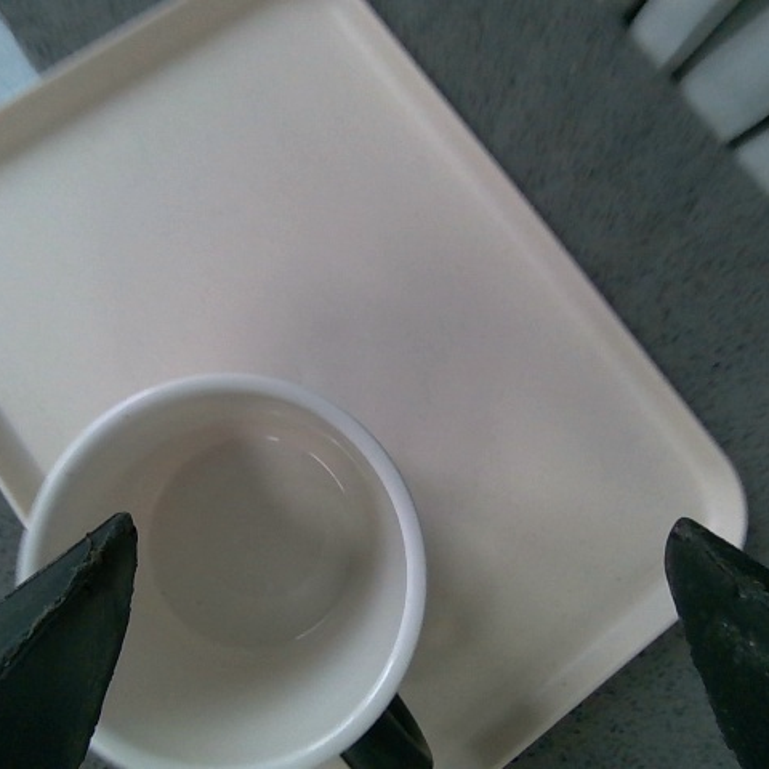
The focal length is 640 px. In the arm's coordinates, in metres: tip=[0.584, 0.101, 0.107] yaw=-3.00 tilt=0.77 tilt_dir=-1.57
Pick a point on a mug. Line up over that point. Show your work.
Mug: pixel (273, 633)
Spot straight below the gripper: (312, 541)
Offset right in the picture ≈ -0.013 m
Offset up in the picture ≈ -0.033 m
Picture right, in the arm's axes = (cos(yaw), sin(yaw)) = (cos(-3.00), sin(-3.00)) = (-0.990, -0.141)
Picture up, in the arm's axes = (-sin(yaw), cos(yaw)) = (0.141, -0.990)
Move = offset right * picture right + offset up * picture up = -0.013 * (-0.990, -0.141) + (-0.033) * (0.141, -0.990) = (0.008, 0.035) m
New position = tip + move = (0.584, 0.101) + (0.008, 0.035) = (0.592, 0.136) m
Length of the move = sqrt(0.008^2 + 0.035^2) = 0.036 m
Already lined up (within 0.02 m)? 0.036 >= 0.02, so no
